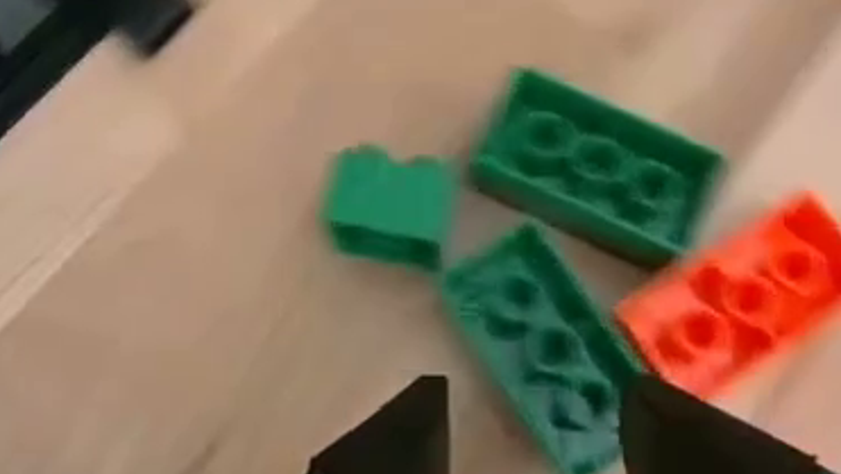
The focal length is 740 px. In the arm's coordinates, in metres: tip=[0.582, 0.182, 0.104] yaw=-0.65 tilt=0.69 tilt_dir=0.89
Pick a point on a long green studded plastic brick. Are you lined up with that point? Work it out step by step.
Long green studded plastic brick: pixel (542, 354)
Spot straight below the gripper: (499, 458)
Error right in the image ≈ 0.010 m
Error up in the image ≈ 0.024 m
Image right, in the arm's axes = (cos(yaw), sin(yaw)) = (cos(-0.65), sin(-0.65)) = (0.796, -0.605)
Image up, in the arm's axes = (-sin(yaw), cos(yaw)) = (0.605, 0.796)
Move = error right * image right + error up * image up = 0.010 * (0.796, -0.605) + 0.024 * (0.605, 0.796) = (0.022, 0.013) m
New position = tip + move = (0.582, 0.182) + (0.022, 0.013) = (0.604, 0.195) m
Distance to move = sqrt(0.022^2 + 0.013^2) = 0.026 m
Lined up (within 0.02 m)? 0.026 >= 0.02, so no
